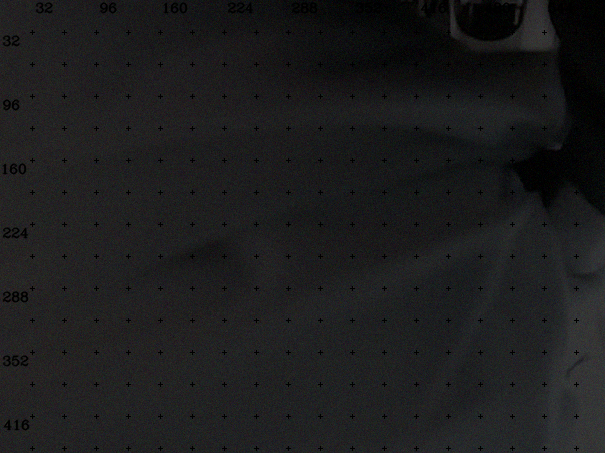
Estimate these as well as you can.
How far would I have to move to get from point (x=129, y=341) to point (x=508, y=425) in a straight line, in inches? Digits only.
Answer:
2.6
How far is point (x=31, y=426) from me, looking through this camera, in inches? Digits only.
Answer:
3.3
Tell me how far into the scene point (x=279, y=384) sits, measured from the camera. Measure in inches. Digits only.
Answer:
3.4
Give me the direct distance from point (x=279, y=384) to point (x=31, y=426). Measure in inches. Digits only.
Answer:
1.4
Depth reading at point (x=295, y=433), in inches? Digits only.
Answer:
3.4
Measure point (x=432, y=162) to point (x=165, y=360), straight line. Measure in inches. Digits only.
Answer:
2.1
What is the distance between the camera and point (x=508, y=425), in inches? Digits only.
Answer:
3.6
